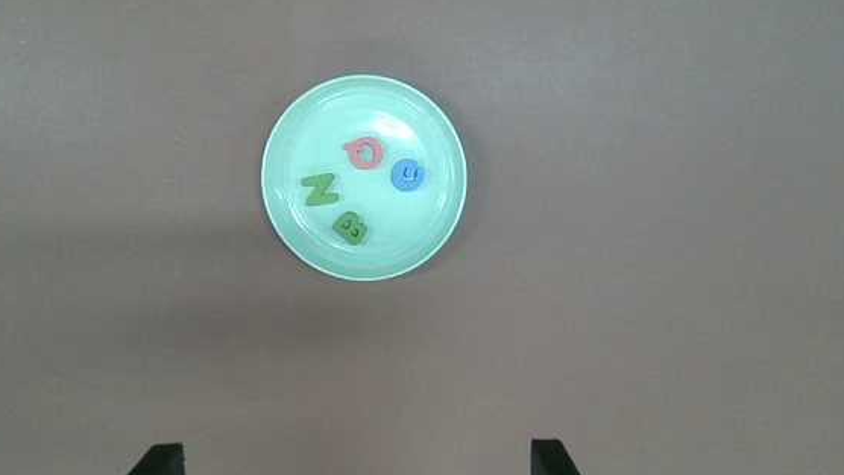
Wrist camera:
the mint green plate at (365,167) measured width - 0.198 m
the mint green plate at (365,167) distance to camera - 0.585 m
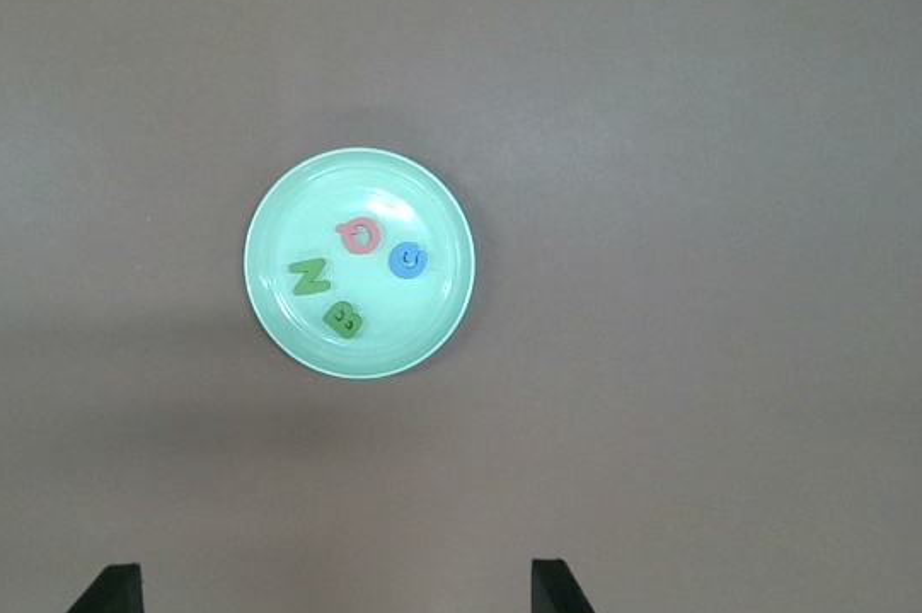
the mint green plate at (360,252) distance to camera - 0.585 m
